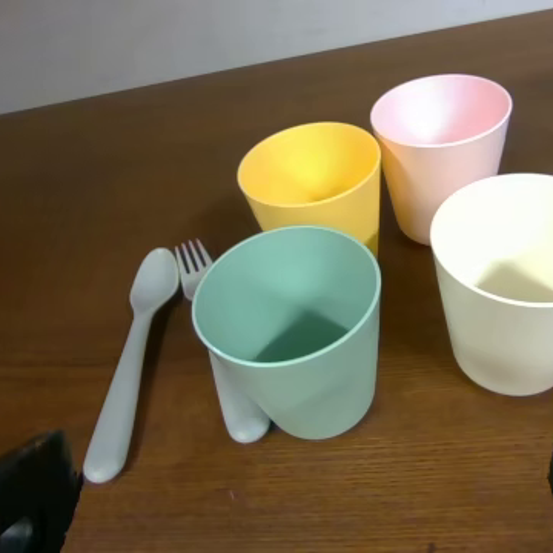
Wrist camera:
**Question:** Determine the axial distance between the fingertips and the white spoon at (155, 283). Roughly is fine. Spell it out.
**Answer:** two hundred twenty-four millimetres

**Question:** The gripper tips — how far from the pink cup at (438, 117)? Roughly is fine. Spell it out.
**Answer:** two hundred sixty-five millimetres

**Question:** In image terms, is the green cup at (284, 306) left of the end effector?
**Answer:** yes

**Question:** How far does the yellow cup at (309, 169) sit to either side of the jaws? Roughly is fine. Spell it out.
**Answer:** six millimetres left

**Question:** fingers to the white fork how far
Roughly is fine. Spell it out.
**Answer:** one hundred sixty-six millimetres

